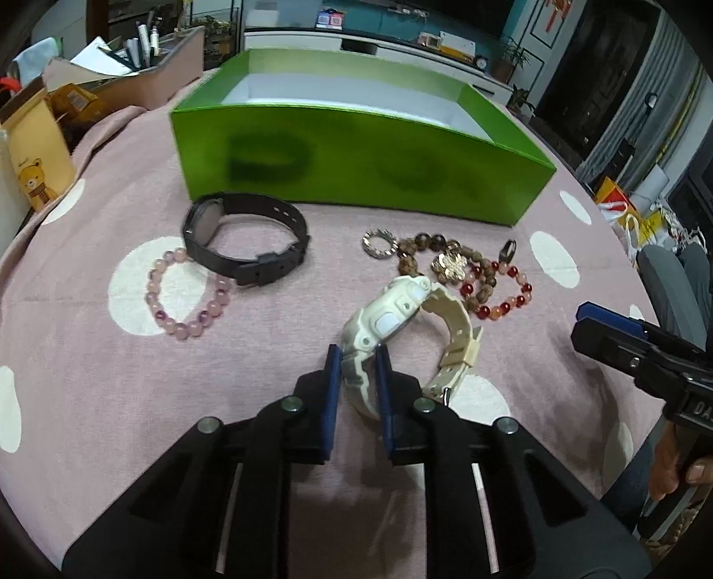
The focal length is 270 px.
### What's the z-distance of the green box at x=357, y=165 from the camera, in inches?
Roughly 6.3 in from the viewpoint.

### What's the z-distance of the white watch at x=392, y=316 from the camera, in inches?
Roughly 4.2 in from the viewpoint.

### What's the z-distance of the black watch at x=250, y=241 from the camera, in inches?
Roughly 6.2 in from the viewpoint.

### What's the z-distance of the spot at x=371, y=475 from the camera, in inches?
Roughly 4.1 in from the viewpoint.

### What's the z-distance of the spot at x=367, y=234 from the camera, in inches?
Roughly 6.8 in from the viewpoint.

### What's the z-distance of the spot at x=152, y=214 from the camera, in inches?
Roughly 6.1 in from the viewpoint.

